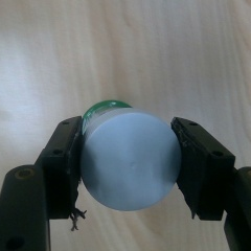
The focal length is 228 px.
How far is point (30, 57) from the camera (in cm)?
17.0
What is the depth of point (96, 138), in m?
0.084
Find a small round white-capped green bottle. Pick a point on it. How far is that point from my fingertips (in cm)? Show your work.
Where the fingertips would meet: at (122, 138), depth ≈ 11.2 cm
Small round white-capped green bottle: at (129, 165), depth ≈ 8.5 cm
Forward = object depth − fingertip depth = 8.5 − 11.2 = -2.7 cm
Right of the fingertips ≈ 0.0 cm
Down from the fingertips ≈ 0.9 cm
Total distance = √(forward² + right² + down²) = √((-2.7)² + 0.0² + 0.9²) = 2.8 cm
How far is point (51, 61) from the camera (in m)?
0.172
